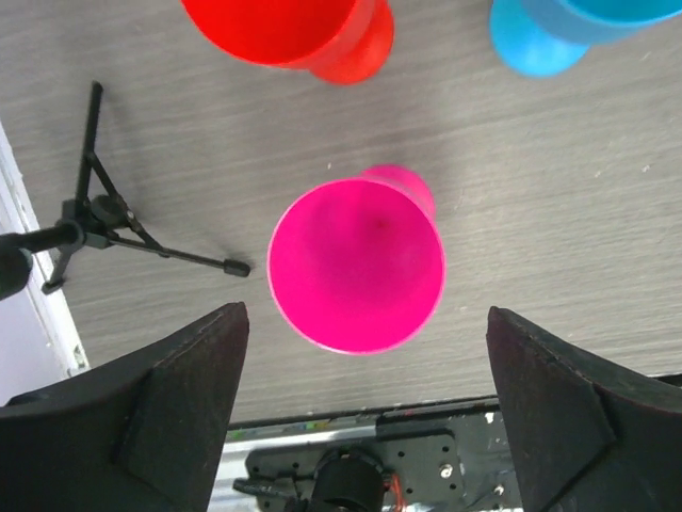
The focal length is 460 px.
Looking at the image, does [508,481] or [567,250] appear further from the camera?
[508,481]

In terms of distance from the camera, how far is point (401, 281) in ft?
0.889

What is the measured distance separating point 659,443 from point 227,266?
13.93 inches

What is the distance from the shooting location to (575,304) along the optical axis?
0.358 metres

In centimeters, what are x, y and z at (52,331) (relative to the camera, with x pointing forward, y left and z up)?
(47.0, 28.2, -7.4)

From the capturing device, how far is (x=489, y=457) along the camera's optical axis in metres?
0.403

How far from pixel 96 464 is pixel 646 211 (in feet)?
1.241

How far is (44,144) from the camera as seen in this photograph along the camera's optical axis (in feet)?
1.330

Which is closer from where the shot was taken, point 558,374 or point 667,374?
point 558,374

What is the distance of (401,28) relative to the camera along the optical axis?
13.05 inches

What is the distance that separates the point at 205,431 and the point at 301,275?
136mm

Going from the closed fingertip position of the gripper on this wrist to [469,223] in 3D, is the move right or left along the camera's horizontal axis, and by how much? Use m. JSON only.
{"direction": "right", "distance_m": 0.094}

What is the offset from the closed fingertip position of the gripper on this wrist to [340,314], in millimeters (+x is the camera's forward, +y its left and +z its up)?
(103, 8, -13)

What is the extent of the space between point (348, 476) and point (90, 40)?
411mm

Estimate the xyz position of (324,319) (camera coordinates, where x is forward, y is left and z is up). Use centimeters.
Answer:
(24.2, 0.8, -3.3)

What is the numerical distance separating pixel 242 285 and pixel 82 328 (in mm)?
167

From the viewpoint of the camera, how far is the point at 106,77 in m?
0.381

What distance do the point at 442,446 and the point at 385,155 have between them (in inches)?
10.20

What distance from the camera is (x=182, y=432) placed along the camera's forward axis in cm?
10.2

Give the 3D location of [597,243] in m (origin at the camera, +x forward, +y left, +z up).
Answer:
(0.343, -0.199, 0.009)

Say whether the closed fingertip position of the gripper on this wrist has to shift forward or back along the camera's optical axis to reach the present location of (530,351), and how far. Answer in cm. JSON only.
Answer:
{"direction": "back", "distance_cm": 4.3}

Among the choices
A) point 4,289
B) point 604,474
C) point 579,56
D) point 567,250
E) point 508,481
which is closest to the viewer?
point 604,474

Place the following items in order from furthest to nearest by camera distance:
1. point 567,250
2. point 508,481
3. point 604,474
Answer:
point 508,481 → point 567,250 → point 604,474

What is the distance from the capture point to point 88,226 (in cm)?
33.7

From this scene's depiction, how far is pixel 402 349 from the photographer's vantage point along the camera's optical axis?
0.394m

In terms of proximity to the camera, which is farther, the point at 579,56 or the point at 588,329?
the point at 588,329

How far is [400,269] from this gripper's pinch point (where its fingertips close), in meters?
0.135
